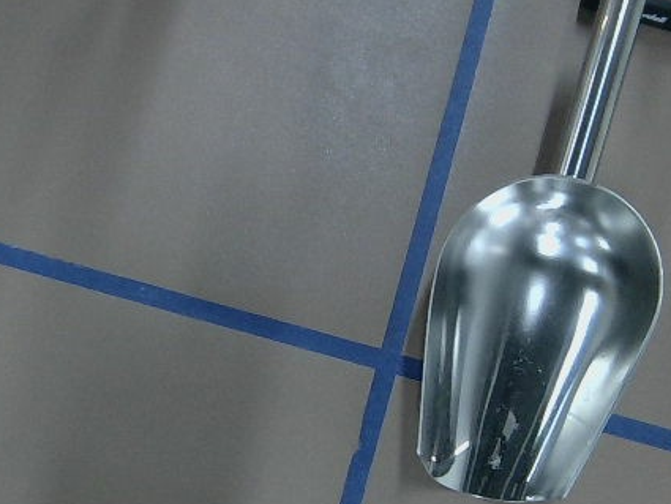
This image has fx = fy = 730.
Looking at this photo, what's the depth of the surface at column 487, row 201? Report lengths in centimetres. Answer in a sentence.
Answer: Relative to the camera, the surface at column 487, row 201 sits at a depth of 32.2cm.
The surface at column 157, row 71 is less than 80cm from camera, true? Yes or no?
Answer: yes
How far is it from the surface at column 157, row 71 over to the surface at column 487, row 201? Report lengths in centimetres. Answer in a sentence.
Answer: Between the surface at column 157, row 71 and the surface at column 487, row 201, the distance is 17.4cm.
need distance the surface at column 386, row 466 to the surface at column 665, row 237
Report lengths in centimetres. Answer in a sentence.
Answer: A straight line from the surface at column 386, row 466 to the surface at column 665, row 237 would be 17.7cm long.
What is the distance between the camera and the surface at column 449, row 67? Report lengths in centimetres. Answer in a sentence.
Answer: The surface at column 449, row 67 lies at roughly 37.8cm from the camera.
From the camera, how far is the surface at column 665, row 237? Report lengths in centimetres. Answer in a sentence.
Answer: The surface at column 665, row 237 is at a depth of 37.1cm.
